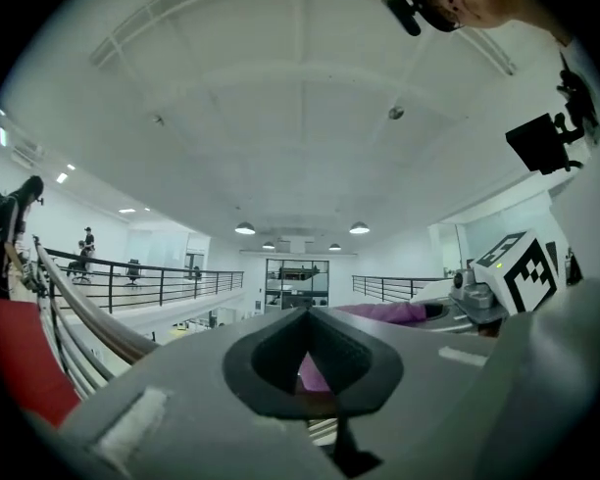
Q: Of point (x=277, y=162) and point (x=390, y=114), which is a longer way from the camera?
A: Point (x=277, y=162).
Q: Of point (x=416, y=244) and point (x=356, y=197), which is a longer way from the camera?
A: Point (x=356, y=197).
Q: Of point (x=191, y=116) and point (x=373, y=189), which is a longer way from the camera?
A: Point (x=373, y=189).
Q: I'd like the distance from the camera to point (x=214, y=175). (in m) Roughly is fine.
A: Around 3.5 meters.
Q: In the actual world, point (x=416, y=244) is how far from point (x=390, y=114), in m? Roughly is fine.
A: Around 3.3 meters.
Q: What is the true 3D distance from point (x=356, y=197) to point (x=191, y=116), in m? Roughly is fine.
A: Around 4.4 meters.
